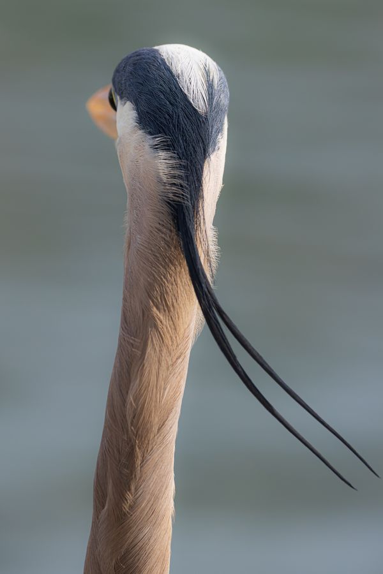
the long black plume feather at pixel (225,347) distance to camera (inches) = 25.6
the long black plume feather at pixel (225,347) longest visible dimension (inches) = 6.5
